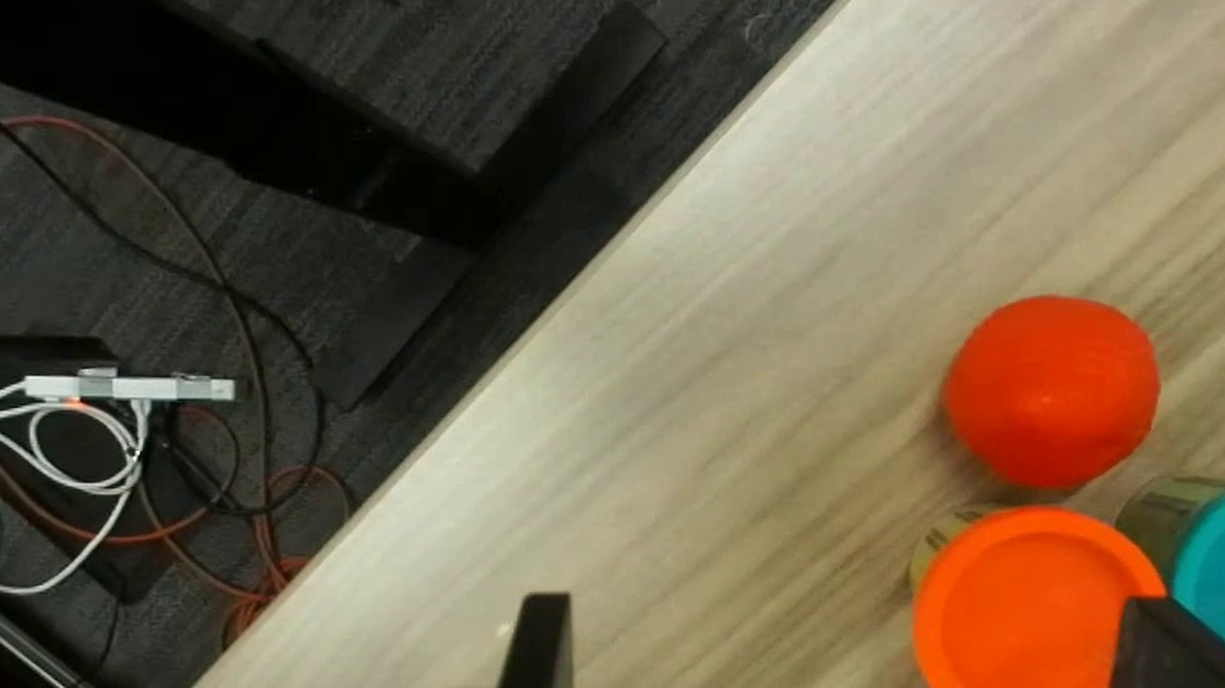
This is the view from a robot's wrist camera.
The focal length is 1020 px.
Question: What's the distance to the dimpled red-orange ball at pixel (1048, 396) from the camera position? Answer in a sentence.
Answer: In this image, the depth of the dimpled red-orange ball at pixel (1048, 396) is roughly 0.211 m.

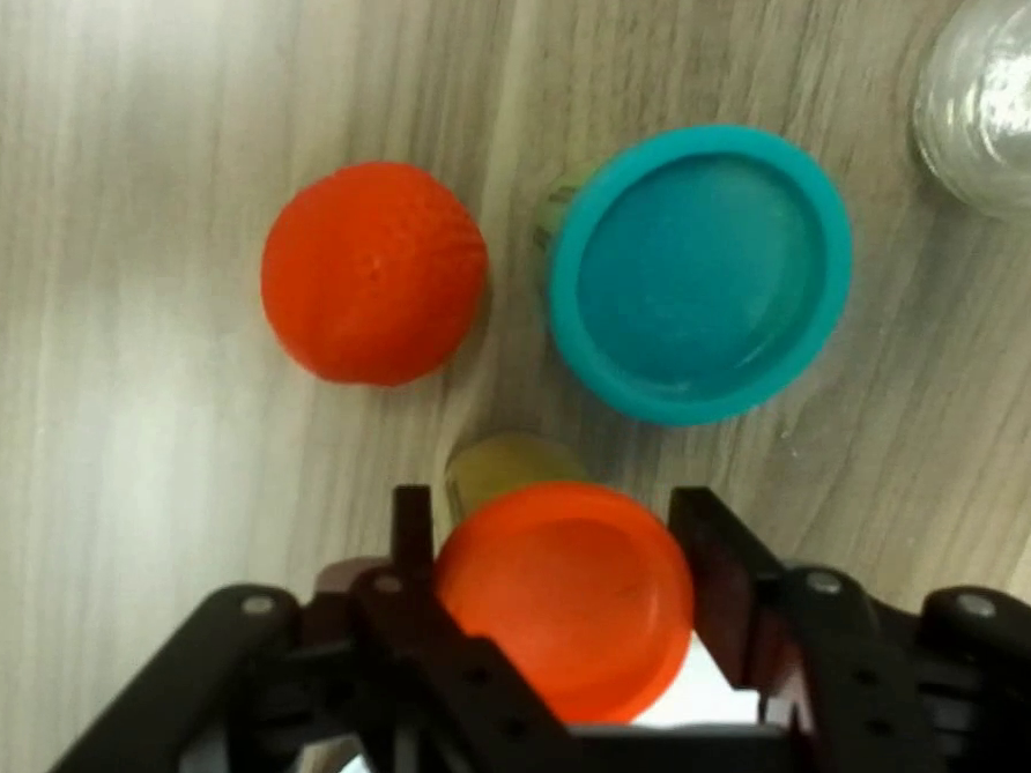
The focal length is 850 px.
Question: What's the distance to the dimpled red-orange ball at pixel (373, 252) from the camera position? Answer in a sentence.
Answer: In this image, the depth of the dimpled red-orange ball at pixel (373, 252) is roughly 0.149 m.

